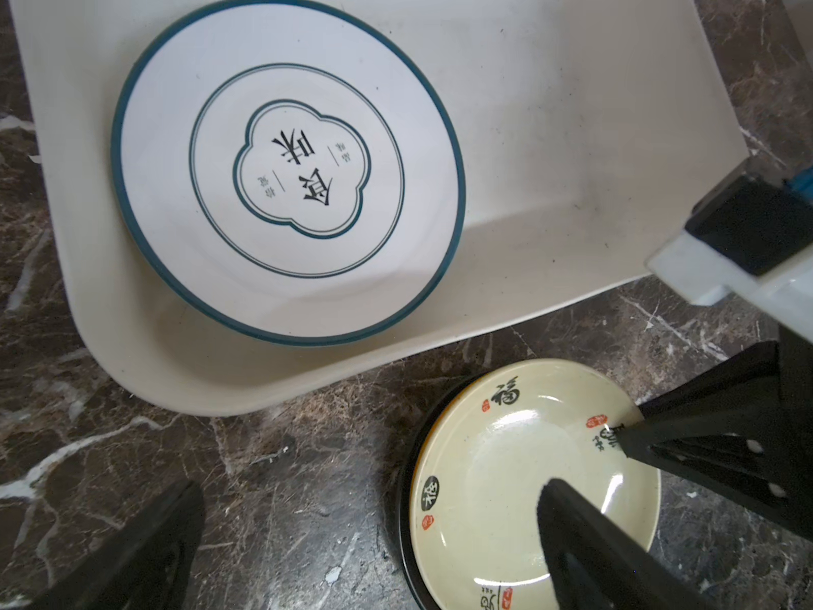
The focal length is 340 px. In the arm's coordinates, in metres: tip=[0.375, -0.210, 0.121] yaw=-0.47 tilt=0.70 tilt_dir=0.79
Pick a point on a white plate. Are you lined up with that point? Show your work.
White plate: pixel (288, 161)
Spot straight below the gripper: (319, 436)
Offset right in the picture ≈ -0.025 m
Offset up in the picture ≈ 0.139 m
Picture right, in the arm's axes = (cos(yaw), sin(yaw)) = (cos(-0.47), sin(-0.47)) = (0.892, -0.453)
Picture up, in the arm's axes = (-sin(yaw), cos(yaw)) = (0.453, 0.892)
Move = offset right · picture right + offset up · picture up = -0.025 · (0.892, -0.453) + 0.139 · (0.453, 0.892) = (0.041, 0.135) m
Target = tip + move = (0.375, -0.210) + (0.041, 0.135) = (0.416, -0.075) m
Distance to move = √(0.041² + 0.135²) = 0.141 m
Lined up (within 0.02 m)? 0.141 ≥ 0.02, so no
